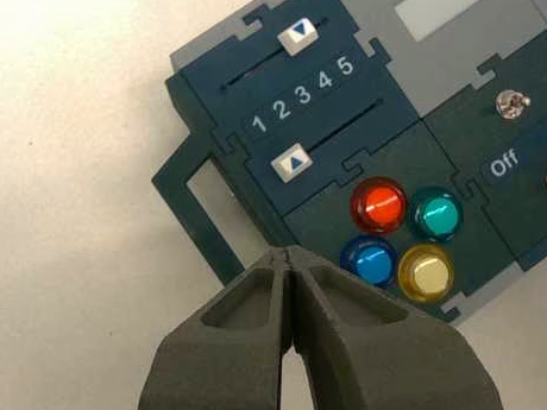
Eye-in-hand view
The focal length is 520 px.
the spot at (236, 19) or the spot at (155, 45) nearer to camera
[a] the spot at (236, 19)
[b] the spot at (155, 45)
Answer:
[a]
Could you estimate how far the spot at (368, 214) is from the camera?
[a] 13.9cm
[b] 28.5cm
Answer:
[b]
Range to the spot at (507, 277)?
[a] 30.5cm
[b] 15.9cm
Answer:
[a]
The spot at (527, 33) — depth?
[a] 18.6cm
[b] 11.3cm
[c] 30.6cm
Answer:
[c]
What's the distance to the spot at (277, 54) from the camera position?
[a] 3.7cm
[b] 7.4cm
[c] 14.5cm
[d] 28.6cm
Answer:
[d]
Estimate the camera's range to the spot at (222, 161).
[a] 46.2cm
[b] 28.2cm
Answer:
[b]
